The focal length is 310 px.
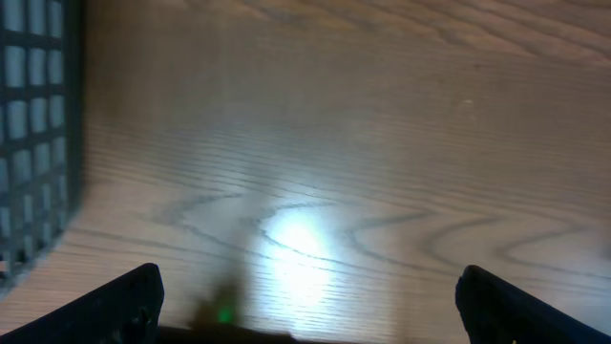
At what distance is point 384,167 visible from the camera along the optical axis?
0.343 m

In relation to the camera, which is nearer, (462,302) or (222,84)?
(462,302)

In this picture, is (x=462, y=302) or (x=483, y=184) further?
(x=483, y=184)

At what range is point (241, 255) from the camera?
36.7 cm

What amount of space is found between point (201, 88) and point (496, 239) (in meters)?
0.382

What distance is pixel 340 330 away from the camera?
0.406 metres

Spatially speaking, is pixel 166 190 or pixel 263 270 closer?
pixel 166 190

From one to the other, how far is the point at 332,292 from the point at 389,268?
0.250 feet

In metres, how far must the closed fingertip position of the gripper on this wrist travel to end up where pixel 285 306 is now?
0.326

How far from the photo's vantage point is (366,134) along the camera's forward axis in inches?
13.05

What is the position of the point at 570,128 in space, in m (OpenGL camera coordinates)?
(0.290, 0.049, -0.339)

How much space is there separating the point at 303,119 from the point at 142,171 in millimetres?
181

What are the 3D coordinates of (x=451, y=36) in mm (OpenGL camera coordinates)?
(142, 135, -306)

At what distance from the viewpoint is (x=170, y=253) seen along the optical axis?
1.189ft

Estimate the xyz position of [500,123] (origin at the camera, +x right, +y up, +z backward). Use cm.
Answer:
(20.9, 5.3, -33.4)

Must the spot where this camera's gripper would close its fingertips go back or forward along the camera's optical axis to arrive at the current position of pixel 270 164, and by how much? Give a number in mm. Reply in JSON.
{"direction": "forward", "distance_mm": 242}

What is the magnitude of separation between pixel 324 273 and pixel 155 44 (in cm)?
31.0

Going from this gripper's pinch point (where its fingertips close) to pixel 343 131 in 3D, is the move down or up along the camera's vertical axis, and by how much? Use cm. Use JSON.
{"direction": "up", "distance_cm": 7.7}

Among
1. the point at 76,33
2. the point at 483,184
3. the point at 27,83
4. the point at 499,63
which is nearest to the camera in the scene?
the point at 27,83

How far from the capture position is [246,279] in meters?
0.377

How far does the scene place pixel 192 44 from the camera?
29.8 cm

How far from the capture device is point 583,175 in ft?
1.169

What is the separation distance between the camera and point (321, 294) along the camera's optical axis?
0.388 meters

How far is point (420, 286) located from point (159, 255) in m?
0.321

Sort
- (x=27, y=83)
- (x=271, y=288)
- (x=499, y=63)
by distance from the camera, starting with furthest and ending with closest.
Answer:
(x=271, y=288) → (x=499, y=63) → (x=27, y=83)

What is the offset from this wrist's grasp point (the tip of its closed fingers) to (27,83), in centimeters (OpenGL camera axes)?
(-20.0, 9.7, -12.4)

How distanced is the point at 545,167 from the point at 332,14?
293 mm
